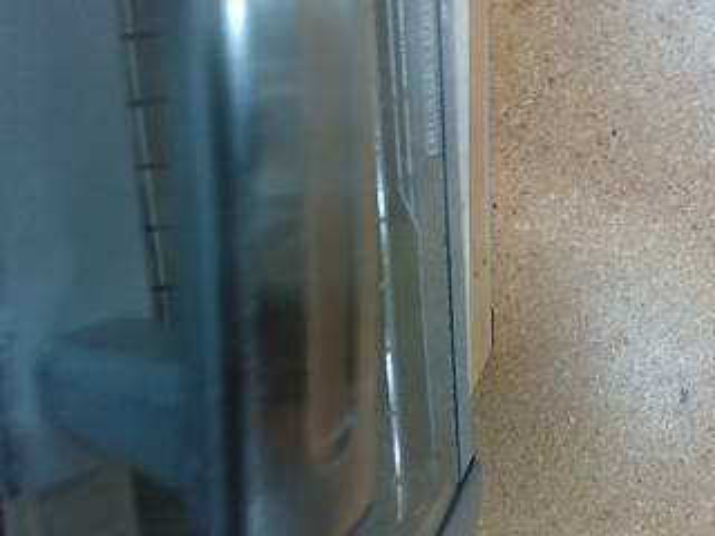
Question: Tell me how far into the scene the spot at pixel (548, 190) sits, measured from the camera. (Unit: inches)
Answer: about 11.7 in

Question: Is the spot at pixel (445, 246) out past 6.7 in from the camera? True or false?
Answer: true

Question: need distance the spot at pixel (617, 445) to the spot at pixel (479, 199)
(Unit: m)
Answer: about 0.129 m

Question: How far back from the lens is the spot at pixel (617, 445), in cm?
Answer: about 30.9 cm

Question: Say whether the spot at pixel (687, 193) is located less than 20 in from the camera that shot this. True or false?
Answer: true

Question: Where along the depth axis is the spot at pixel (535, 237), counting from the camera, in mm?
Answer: about 303 mm

